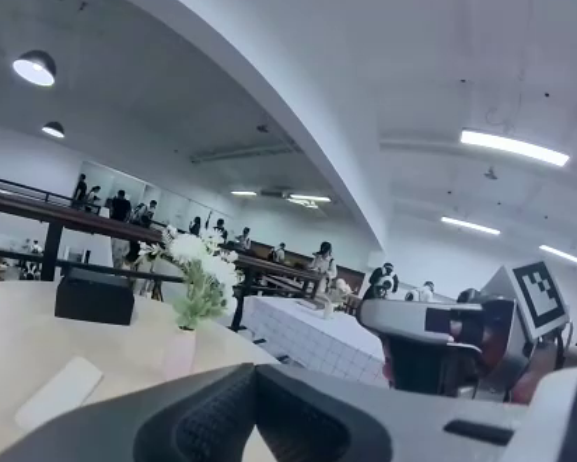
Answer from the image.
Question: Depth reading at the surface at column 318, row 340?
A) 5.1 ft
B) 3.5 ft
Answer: B

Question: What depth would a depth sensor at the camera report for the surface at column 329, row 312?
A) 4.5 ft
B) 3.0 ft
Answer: A

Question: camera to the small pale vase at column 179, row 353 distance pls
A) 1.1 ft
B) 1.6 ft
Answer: A

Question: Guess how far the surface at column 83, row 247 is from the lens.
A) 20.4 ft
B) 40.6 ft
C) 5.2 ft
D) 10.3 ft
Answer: D

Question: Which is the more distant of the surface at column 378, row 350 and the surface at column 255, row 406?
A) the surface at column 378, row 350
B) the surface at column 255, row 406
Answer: A

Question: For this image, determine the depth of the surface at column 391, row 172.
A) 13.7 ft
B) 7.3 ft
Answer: A

